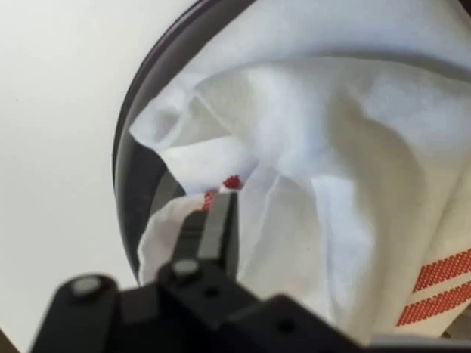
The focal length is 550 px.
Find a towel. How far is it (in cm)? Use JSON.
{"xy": [331, 112], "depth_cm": 18.9}
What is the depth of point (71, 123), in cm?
33.0
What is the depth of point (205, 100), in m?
0.194
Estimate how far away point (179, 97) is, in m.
0.224
